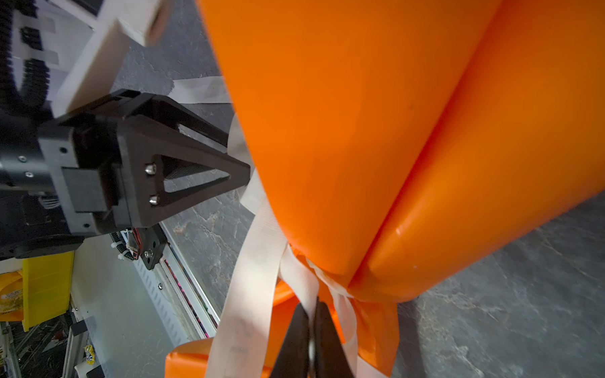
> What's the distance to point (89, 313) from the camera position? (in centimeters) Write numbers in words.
Fifty-eight centimetres
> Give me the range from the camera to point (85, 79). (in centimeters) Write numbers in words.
Twelve centimetres
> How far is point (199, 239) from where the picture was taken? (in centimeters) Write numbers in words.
Twenty-nine centimetres
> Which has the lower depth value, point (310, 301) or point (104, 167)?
Point (310, 301)
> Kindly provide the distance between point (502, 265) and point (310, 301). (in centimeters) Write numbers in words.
Eleven centimetres
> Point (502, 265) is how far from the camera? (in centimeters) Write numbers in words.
Twelve centimetres
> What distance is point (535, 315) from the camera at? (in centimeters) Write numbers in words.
Twelve centimetres
